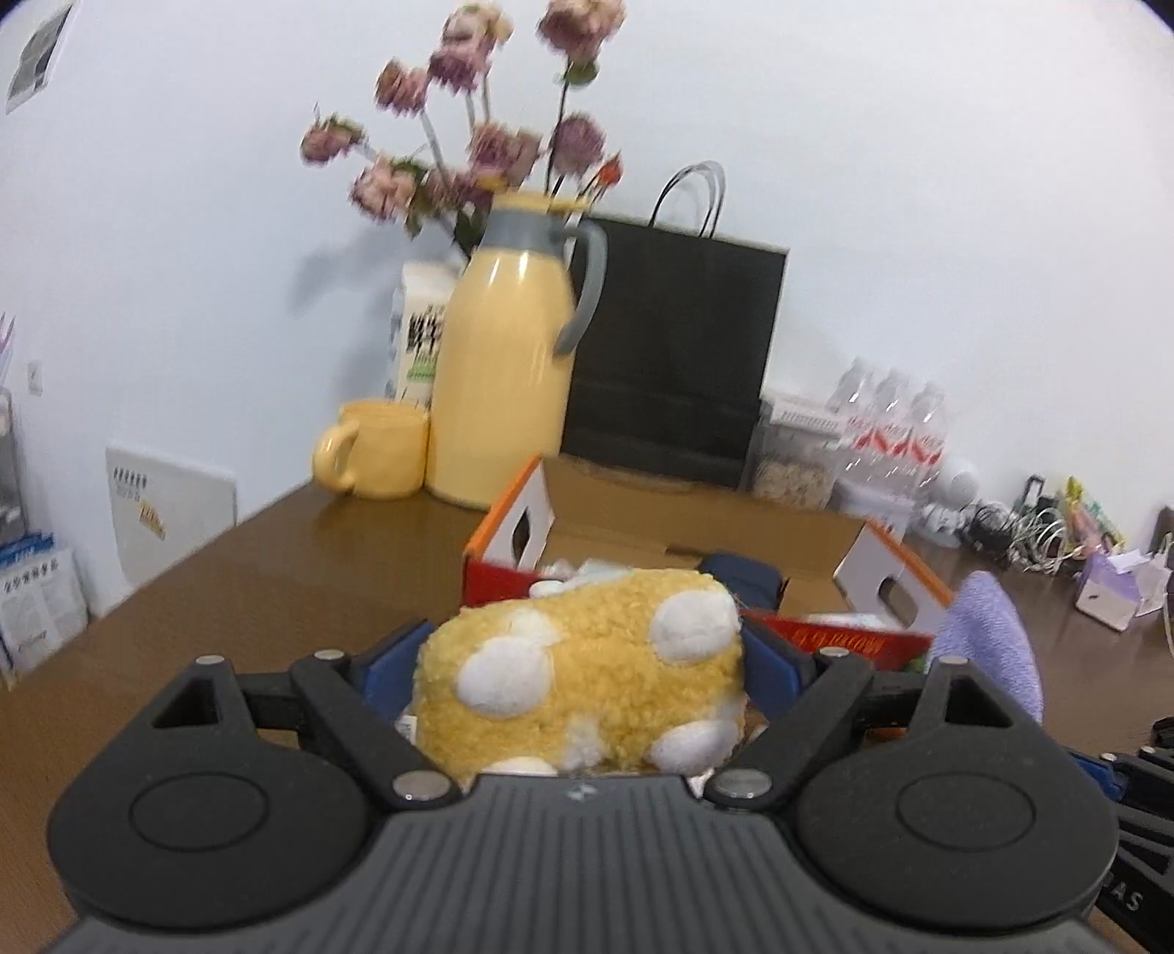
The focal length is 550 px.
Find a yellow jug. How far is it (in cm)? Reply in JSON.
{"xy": [515, 323], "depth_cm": 48.7}
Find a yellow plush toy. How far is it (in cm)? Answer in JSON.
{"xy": [621, 674], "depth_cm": 12.0}
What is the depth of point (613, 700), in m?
0.12
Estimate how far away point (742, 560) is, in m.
0.44
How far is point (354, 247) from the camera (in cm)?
72.1
